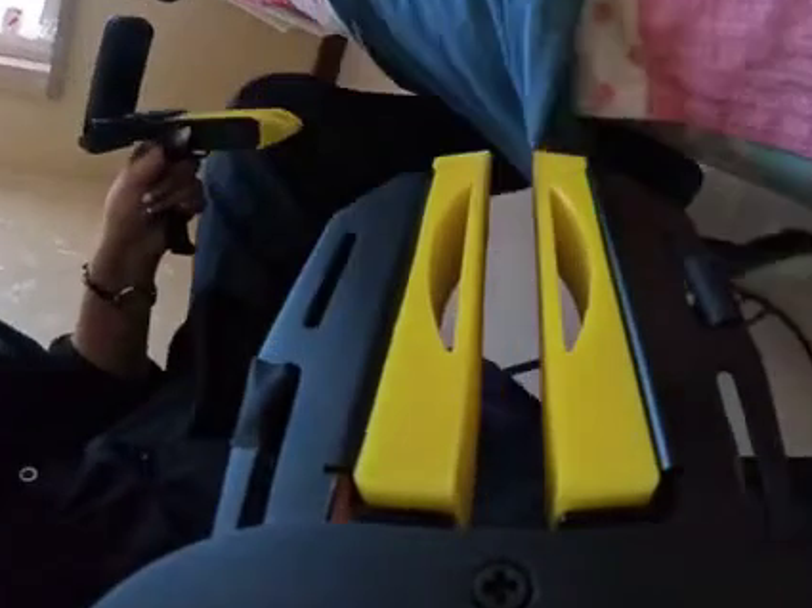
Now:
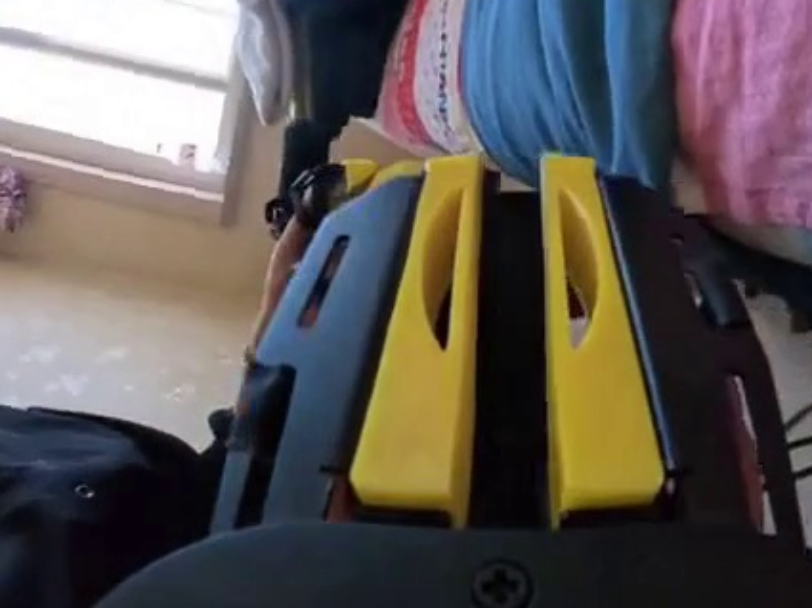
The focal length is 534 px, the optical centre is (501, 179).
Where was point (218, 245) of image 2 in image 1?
[45, 121]
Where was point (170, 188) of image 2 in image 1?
out of view
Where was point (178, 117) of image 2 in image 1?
out of view
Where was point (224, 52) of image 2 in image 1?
out of view
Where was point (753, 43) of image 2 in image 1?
out of view
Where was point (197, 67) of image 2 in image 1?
out of view
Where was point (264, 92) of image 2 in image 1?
out of view
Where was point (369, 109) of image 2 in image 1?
out of view
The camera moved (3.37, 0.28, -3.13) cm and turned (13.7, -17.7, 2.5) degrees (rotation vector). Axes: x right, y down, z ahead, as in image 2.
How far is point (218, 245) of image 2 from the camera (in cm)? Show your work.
Same point in image 1: (45, 121)
Lens distortion: too large to triangulate
Estimated depth ≈ 167.6 cm
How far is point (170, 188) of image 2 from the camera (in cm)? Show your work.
Same point in image 1: out of view, so can't triangulate
Estimated depth ≈ 159.6 cm
